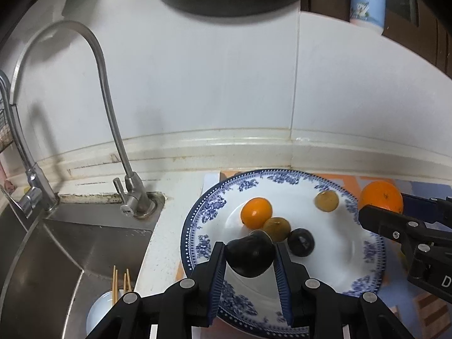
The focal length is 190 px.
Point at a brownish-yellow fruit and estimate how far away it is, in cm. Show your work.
Pixel: (277, 228)
Edge pixels: (268, 219), (287, 237)
Size in the image = √((287 − 268)² + (237 − 219)²) = 26 px
True size ≈ 2.5 cm
Depth = focal length × true size / size in the image = 190 × 2.5 / 26 = 18.3 cm
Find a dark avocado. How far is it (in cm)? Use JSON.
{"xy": [251, 254], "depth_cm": 10.4}
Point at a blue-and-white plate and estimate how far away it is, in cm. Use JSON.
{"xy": [362, 287], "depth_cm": 14.0}
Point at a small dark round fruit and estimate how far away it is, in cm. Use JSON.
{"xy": [301, 242], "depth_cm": 16.9}
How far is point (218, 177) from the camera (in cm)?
27.3
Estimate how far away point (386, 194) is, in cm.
11.5
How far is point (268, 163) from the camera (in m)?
0.296
